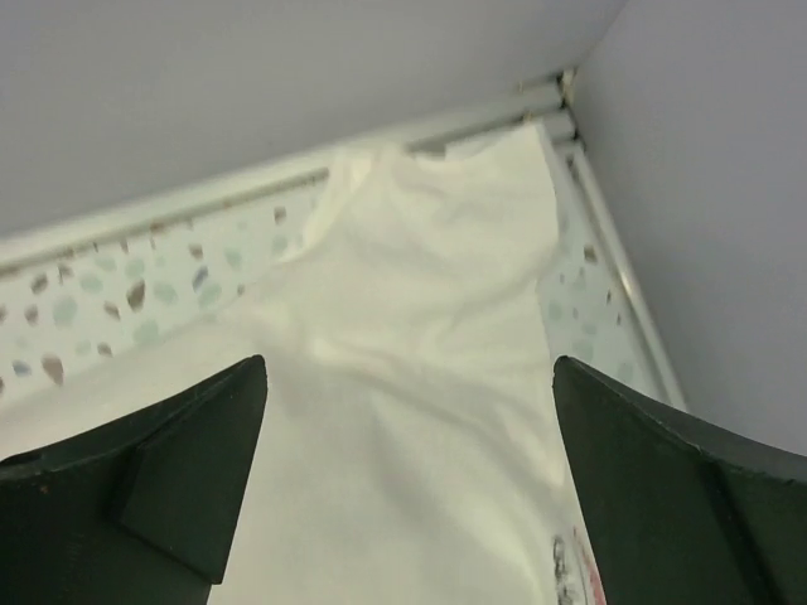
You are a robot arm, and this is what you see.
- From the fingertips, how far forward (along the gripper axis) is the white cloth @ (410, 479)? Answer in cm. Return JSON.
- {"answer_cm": 5.4}
